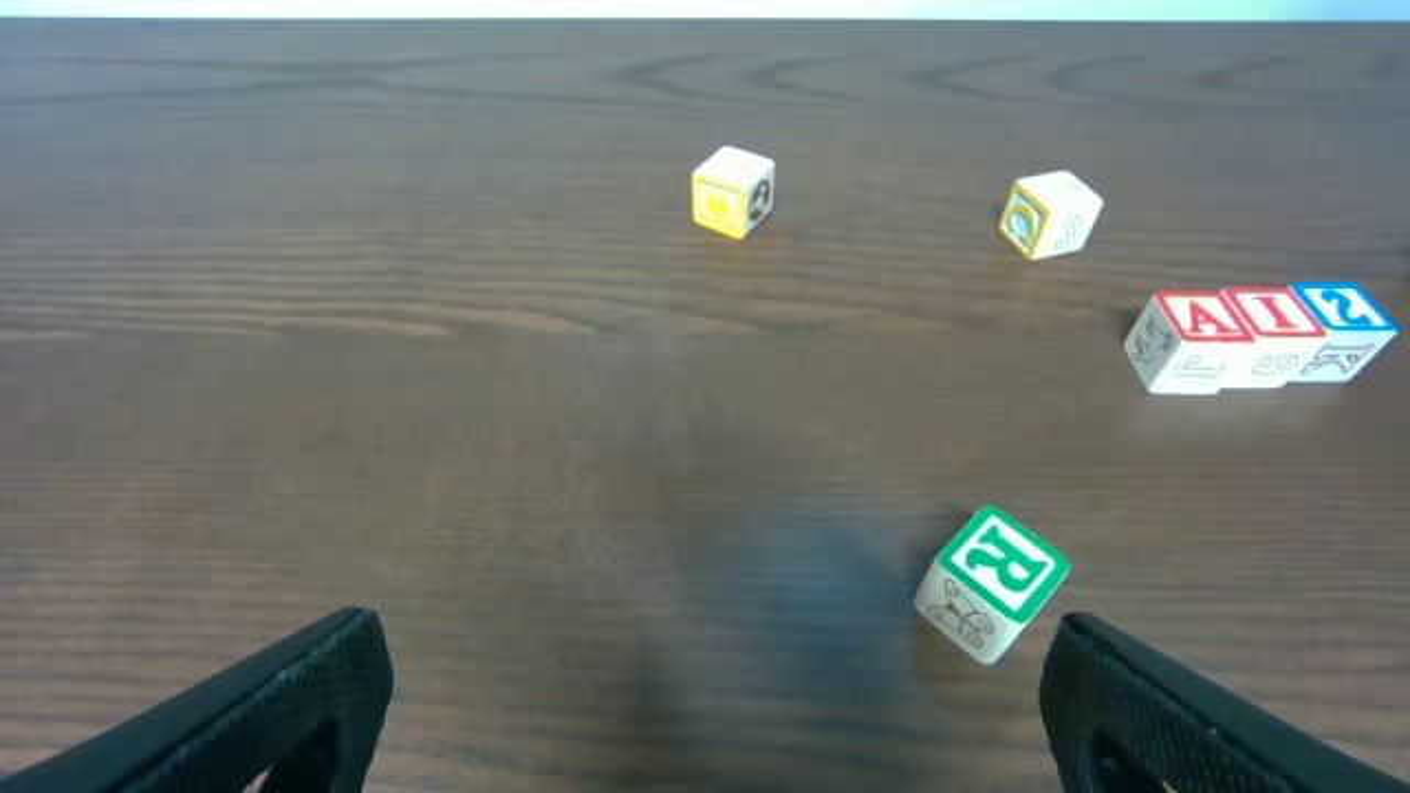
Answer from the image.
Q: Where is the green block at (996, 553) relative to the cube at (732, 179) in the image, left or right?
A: right
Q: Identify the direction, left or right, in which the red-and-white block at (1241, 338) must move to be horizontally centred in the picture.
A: left
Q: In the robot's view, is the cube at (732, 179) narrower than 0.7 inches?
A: no
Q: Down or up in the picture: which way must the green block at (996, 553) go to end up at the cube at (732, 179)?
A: up
